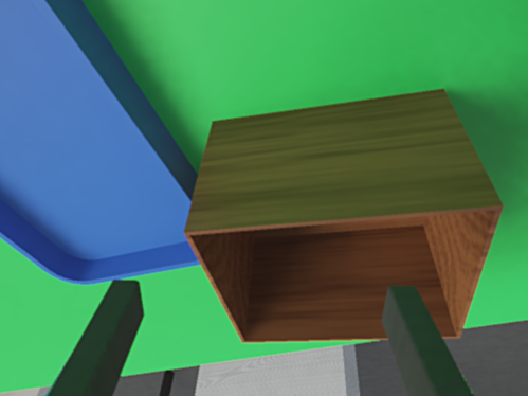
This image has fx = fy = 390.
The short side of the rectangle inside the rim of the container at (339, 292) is 9 cm.
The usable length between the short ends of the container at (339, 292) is 10 cm.
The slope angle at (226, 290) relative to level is 90°.
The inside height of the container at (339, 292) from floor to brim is 7 cm.
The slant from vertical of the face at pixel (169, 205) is 90°.
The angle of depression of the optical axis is 44°.
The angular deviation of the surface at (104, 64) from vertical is 0°.
